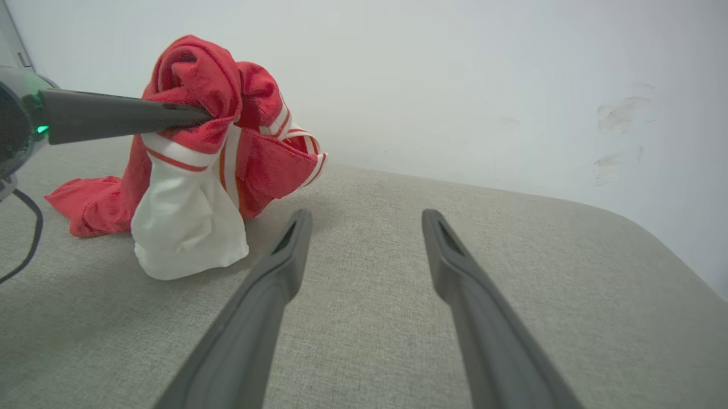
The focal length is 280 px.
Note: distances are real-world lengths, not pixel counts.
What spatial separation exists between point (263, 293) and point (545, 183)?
65.6cm

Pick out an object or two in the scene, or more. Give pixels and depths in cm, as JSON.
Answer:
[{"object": "garment", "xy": [199, 148], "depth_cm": 17.6}]

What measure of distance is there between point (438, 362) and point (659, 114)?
2.089ft

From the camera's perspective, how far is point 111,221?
0.795 ft

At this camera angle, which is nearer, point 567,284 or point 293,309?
point 293,309

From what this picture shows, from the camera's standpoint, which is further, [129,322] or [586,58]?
[586,58]

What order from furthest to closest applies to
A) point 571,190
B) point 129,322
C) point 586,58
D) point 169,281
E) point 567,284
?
point 571,190 > point 586,58 > point 567,284 > point 169,281 > point 129,322

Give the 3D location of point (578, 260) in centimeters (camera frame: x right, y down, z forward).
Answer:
(23.0, 6.3, 28.7)

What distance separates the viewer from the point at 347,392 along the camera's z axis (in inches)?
6.55

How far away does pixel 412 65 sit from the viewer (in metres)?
0.516

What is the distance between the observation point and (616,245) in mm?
320

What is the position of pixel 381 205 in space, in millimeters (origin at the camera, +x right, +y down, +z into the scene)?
(23, 5, 338)

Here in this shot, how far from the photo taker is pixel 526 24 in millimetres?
454

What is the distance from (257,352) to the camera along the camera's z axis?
0.207ft

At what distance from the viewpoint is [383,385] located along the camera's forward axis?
171 millimetres

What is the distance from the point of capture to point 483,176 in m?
0.594

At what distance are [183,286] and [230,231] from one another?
0.195 feet

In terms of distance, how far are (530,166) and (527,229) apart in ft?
0.999
